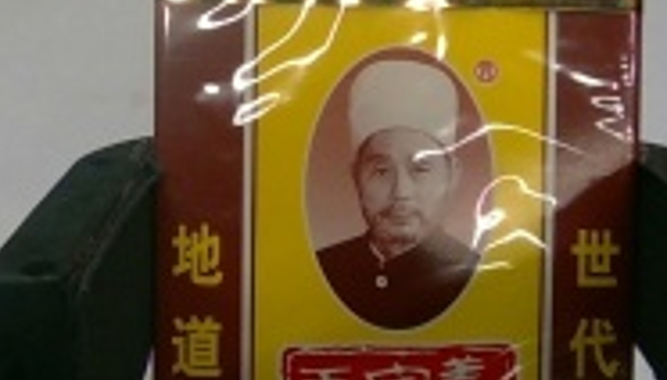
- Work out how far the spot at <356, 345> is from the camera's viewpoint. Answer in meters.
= 0.088
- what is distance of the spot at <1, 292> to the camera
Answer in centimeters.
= 6.5
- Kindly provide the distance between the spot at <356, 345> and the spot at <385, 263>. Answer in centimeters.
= 1.0
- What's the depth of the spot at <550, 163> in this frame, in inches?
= 3.4
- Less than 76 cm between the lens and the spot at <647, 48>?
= Yes
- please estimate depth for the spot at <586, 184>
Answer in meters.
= 0.088
